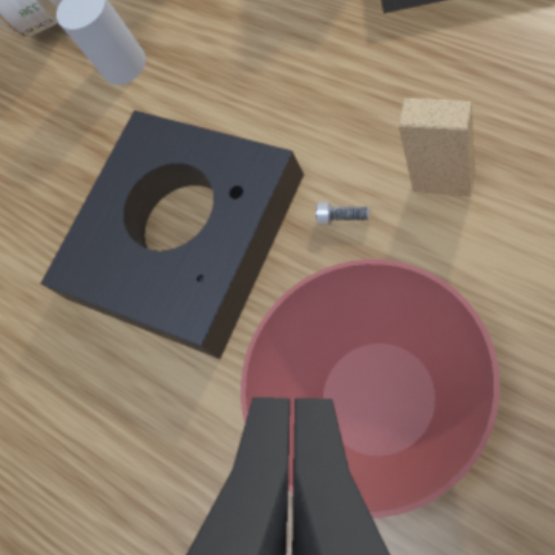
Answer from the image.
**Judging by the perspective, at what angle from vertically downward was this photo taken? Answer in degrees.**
About 27 degrees.

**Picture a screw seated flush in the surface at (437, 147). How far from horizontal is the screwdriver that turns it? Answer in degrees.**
About 0 degrees.

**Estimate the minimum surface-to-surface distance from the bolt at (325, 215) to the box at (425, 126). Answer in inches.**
About 0.9 in.

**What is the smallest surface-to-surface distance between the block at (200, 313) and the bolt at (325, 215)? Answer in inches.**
About 0.7 in.

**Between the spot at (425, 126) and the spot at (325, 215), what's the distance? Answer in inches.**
About 3.1 in.

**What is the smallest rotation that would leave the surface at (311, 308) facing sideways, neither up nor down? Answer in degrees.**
About 33 degrees.

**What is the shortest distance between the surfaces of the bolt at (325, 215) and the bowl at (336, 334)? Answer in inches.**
About 2.0 in.

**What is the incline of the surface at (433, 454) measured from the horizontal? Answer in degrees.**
About 51 degrees.

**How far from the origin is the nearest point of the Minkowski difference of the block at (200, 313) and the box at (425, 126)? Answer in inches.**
About 2.4 in.

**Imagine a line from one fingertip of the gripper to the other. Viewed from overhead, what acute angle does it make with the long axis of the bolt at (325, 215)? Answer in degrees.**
About 5 degrees.

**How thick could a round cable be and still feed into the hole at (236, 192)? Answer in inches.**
About 0.3 in.

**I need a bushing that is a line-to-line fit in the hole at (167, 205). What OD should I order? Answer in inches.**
About 2.0 in.

